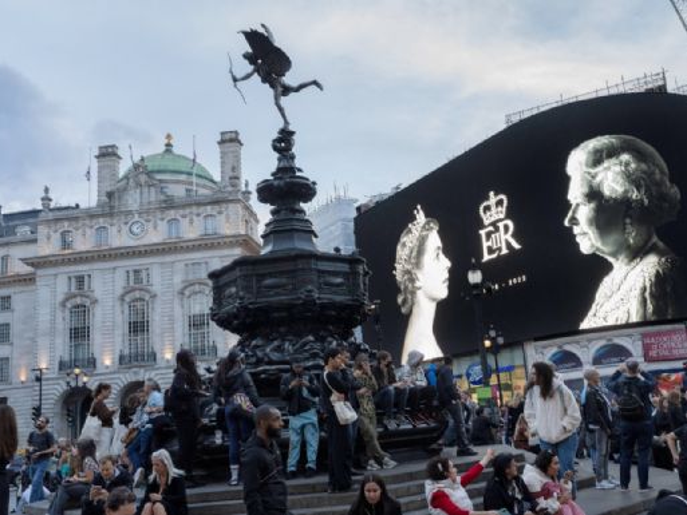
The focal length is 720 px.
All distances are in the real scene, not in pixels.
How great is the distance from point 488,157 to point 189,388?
112 ft

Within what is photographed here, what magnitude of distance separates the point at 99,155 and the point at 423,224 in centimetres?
3099

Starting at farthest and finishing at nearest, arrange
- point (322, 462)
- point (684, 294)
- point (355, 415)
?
point (684, 294)
point (322, 462)
point (355, 415)

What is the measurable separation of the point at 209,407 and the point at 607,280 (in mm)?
28174

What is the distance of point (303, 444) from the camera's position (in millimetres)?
9607

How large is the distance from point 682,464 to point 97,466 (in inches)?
262

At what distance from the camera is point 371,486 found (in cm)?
609

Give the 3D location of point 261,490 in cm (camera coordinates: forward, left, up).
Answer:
(613, 69, -197)

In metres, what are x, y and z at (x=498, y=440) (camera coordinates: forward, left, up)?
(20.56, -4.48, -5.29)

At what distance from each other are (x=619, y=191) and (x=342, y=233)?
3504 centimetres

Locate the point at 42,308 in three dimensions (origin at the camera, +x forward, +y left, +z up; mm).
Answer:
(55986, 22765, -3854)

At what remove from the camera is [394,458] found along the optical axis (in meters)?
10.3

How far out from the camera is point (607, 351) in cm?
3477

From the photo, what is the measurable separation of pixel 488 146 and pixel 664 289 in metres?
12.8

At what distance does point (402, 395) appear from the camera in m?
10.8

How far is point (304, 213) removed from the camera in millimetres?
12683

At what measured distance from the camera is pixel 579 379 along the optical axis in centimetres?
3546

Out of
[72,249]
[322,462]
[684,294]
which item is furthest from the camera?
[72,249]

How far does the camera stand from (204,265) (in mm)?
54857

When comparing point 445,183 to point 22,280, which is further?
point 22,280

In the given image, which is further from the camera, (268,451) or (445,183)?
(445,183)

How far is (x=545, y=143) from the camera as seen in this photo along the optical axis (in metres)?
37.3
